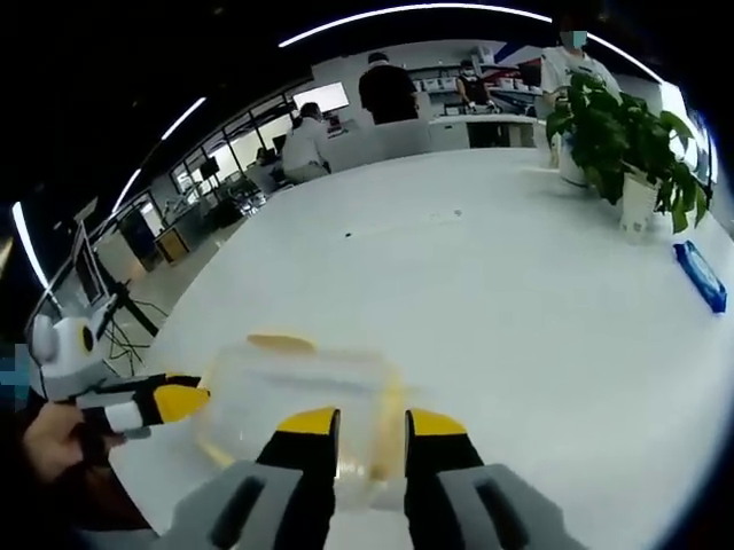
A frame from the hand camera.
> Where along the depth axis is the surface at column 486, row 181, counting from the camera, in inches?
Close to 18.9 inches.
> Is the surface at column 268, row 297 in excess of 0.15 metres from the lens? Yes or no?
yes
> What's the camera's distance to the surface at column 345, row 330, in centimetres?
Roughly 27.0 centimetres from the viewpoint.
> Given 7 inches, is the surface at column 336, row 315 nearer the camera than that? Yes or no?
no
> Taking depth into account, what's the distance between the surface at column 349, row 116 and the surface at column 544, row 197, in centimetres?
About 391.8 centimetres apart.
